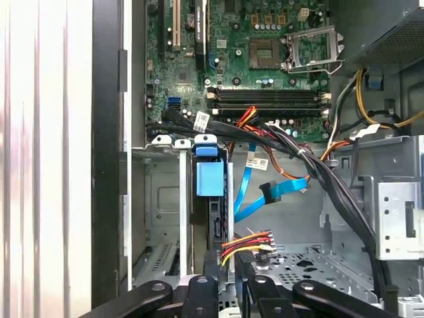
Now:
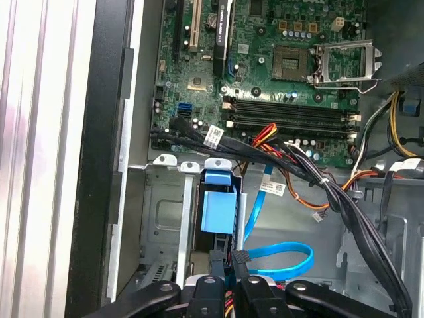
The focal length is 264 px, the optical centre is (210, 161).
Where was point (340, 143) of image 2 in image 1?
[315, 120]
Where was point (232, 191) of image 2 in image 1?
[219, 161]
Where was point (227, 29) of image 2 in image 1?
[204, 27]
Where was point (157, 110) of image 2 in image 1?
[149, 106]
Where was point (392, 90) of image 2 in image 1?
[357, 69]
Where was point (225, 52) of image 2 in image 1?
[205, 48]
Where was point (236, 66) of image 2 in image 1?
[217, 60]
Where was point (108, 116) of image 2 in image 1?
[112, 107]
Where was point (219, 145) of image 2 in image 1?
[207, 129]
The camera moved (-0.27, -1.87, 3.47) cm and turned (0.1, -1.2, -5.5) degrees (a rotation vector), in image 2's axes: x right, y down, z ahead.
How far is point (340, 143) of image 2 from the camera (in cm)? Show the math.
Same point in image 1: (315, 120)
Lens distortion: small
Corrected for the turn = (315, 120) rotated by (-0.1, 1.2, 5.5) degrees = (325, 131)
Shift in x = 325 - 340 = -15 px
Pixels from centre = 325 - 210 = 115 px
Depth = (focal length · move right - pixels from centre · move ahead) / shift = (264 · (-0.27) - 115 · 3.47) / (-15) = (-71.28 - 399.05) / (-15) = -470.33 / (-15) = 31.4 cm
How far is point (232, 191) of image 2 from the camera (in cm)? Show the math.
Same point in image 1: (219, 161)
Lens distortion: small
Corrected for the turn = (219, 161) rotated by (-0.1, 1.2, 5.5) degrees = (224, 163)
Shift in y = 163 - 191 = -28 px
Pixels from centre = 163 - 161 = 2 px
Depth = (focal length · move down - pixels from centre · move ahead) / shift = (264 · (-1.87) - 2 · 3.47) / (-28) = (-493.68 - 6.94) / (-28) = -500.62 / (-28) = 17.9 cm
